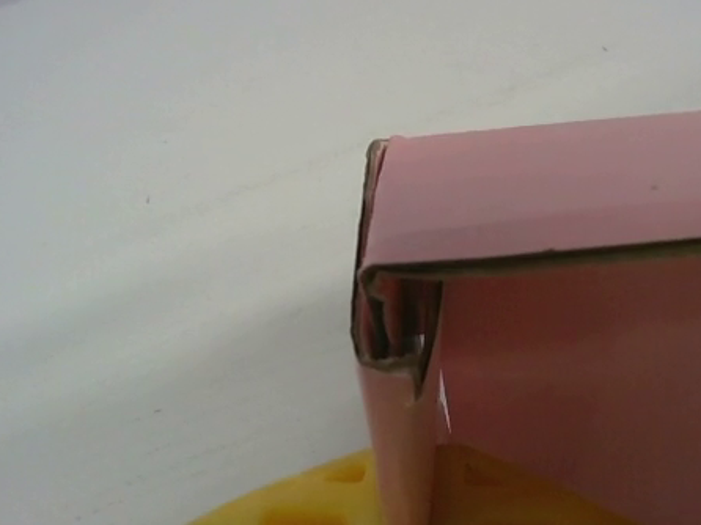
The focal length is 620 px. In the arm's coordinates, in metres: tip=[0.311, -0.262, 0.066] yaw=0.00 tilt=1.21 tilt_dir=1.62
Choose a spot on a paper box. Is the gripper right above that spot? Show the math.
Paper box: at (678, 346)
Going straight down, the gripper lands at: (433, 480)
Gap right in the picture ≈ 0.041 m
Gap up in the picture ≈ 0.020 m
Picture right, in the arm's axes = (cos(yaw), sin(yaw)) = (cos(0.00), sin(0.00)) = (1.000, 0.000)
Picture up, in the arm's axes = (-sin(yaw), cos(yaw)) = (0.000, 1.000)
Move = gap right * picture right + gap up * picture up = 0.041 * (1.000, 0.000) + 0.020 * (0.000, 1.000) = (0.041, 0.020) m
Goal = tip + move = (0.311, -0.262) + (0.041, 0.020) = (0.352, -0.242) m
Distance to move = sqrt(0.041^2 + 0.020^2) = 0.046 m
Lined up (within 0.02 m)? 0.046 >= 0.02, so no
